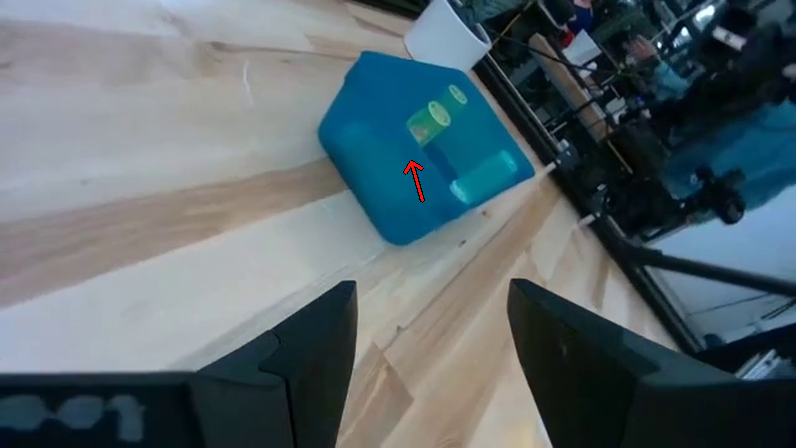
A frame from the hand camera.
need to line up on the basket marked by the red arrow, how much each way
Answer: Left: 5 mm, up: 8 mm.
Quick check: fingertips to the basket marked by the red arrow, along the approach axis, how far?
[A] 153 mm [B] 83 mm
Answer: A
